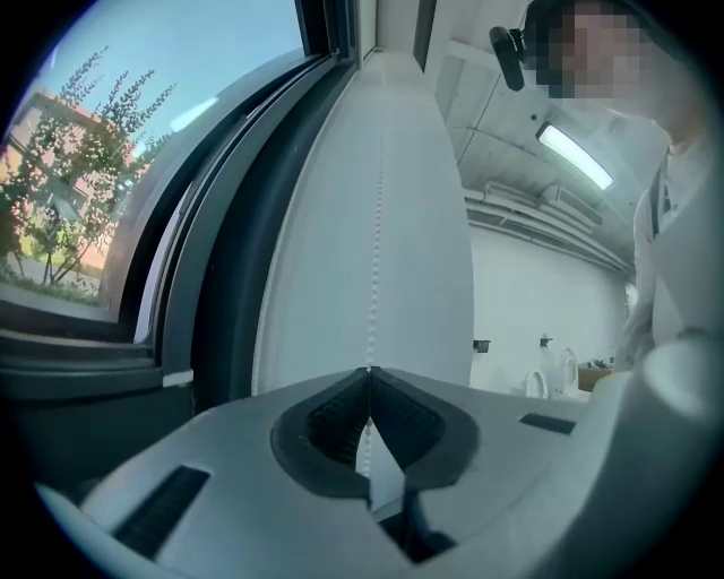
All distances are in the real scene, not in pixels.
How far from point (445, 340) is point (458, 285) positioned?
0.194ft

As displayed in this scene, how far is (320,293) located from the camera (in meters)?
0.17

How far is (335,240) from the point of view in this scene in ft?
0.59

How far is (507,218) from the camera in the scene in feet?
5.12

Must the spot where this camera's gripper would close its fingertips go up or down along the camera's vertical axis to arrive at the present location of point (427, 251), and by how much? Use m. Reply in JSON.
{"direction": "up", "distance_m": 0.092}

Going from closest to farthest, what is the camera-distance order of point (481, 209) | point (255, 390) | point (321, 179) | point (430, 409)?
point (430, 409) → point (255, 390) → point (321, 179) → point (481, 209)

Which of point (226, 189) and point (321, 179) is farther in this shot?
point (321, 179)

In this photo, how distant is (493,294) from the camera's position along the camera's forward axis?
165.7 cm

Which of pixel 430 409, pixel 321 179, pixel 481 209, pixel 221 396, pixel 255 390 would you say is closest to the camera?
pixel 430 409

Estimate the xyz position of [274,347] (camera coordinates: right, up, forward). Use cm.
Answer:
(-9.1, -6.1, 15.7)

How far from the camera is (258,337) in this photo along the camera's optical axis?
15.8 cm

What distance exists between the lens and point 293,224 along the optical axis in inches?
7.32

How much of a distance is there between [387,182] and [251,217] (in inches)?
6.55

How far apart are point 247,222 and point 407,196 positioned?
18.6 cm

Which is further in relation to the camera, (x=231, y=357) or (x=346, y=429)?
(x=231, y=357)

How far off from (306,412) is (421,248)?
0.568 feet

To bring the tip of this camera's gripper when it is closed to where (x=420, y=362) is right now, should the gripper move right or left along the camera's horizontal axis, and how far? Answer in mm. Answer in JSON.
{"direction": "right", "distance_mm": 46}

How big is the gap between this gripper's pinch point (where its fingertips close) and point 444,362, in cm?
8.4

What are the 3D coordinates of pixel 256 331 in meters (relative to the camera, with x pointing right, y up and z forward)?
(-0.111, -0.046, 0.156)

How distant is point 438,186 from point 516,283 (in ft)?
7.54

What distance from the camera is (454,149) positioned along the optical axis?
1.27 metres

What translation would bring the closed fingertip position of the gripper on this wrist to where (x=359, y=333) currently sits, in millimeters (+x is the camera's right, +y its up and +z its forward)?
(-13, 10, 50)

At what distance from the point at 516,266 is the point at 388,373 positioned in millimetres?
2524

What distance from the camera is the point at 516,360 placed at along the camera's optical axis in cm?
146.8

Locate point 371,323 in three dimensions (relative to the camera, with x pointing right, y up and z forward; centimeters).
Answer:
(0.7, -3.5, 16.2)

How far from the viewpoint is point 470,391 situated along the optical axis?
0.07 meters

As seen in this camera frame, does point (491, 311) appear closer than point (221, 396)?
No
